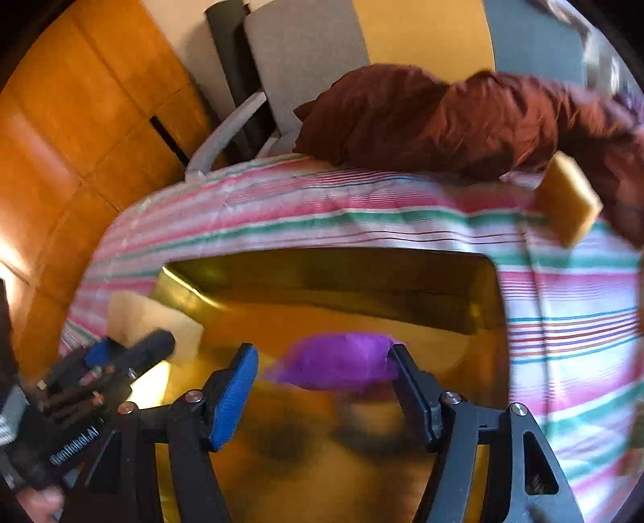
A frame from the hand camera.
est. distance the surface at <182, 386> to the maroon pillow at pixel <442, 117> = 32.8 cm
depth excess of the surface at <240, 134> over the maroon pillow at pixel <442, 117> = 71.0 cm
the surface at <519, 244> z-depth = 15.6 cm
